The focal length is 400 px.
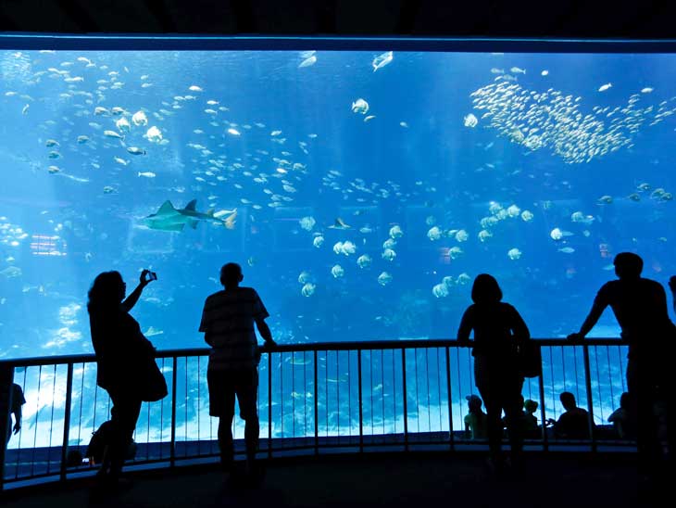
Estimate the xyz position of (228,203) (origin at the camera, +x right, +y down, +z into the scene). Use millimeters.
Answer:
(-16318, -7505, 59750)

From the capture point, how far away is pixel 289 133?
5556 cm

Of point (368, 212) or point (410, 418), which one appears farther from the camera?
point (368, 212)

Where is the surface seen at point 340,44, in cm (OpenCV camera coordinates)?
(2, -198, 382)

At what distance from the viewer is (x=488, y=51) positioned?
161 inches

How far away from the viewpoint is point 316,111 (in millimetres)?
52281

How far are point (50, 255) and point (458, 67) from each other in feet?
214

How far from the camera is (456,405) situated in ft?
111

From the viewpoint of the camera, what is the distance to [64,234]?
189ft

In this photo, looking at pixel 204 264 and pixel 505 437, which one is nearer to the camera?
pixel 505 437

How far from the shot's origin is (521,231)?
6153cm

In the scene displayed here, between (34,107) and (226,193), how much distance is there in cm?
2661

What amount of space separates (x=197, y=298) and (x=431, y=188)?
36.4 metres

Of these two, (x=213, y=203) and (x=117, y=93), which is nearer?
(x=117, y=93)

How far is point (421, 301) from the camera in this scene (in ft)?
140

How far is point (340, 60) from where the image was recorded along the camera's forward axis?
4184 cm

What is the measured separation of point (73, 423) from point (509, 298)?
144 feet

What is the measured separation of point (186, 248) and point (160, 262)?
5.26 metres

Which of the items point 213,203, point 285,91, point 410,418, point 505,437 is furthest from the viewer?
point 213,203

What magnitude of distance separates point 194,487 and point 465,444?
8.13 feet

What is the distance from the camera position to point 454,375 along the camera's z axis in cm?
4200

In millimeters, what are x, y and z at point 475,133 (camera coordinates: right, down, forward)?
(18278, -15939, 53406)

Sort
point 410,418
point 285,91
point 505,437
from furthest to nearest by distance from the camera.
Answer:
point 285,91
point 410,418
point 505,437
